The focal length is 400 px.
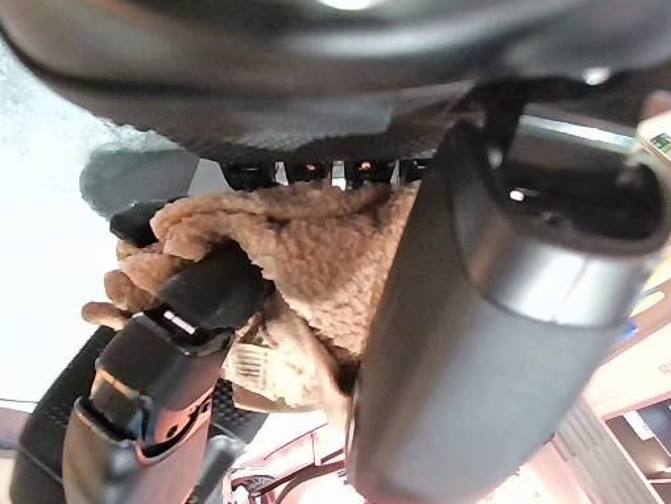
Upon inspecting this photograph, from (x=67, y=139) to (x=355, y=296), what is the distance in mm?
684

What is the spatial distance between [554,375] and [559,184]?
0.096ft

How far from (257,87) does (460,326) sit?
4.8 centimetres

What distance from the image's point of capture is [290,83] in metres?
0.060

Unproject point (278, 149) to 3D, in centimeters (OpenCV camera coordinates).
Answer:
(-1.2, -2.1, 8.1)

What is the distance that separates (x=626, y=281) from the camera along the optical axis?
0.052m

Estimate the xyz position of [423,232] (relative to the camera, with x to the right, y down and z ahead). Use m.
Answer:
(0.014, -0.003, 0.065)

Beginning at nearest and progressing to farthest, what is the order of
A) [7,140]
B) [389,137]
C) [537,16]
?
1. [537,16]
2. [389,137]
3. [7,140]

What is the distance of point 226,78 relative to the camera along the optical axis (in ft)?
0.200

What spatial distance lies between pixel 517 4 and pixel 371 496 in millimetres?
98

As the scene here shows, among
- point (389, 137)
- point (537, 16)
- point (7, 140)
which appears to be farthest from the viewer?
point (7, 140)

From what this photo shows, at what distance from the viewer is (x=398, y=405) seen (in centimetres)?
7.3

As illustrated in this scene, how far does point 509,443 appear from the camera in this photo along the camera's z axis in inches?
2.76

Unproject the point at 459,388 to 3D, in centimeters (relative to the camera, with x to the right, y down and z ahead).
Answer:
(2.1, 2.3, 6.7)

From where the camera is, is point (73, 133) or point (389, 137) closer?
point (389, 137)

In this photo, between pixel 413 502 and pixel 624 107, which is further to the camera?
pixel 413 502

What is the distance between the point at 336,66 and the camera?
5.7 cm

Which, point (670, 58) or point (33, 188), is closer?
point (670, 58)

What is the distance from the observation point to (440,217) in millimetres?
62

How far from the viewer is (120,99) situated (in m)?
0.067

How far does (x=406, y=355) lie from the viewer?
0.233 ft

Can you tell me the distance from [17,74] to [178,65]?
0.643 meters
